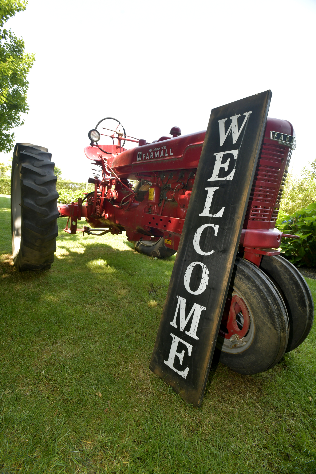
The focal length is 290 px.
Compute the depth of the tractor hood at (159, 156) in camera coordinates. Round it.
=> 251 cm.
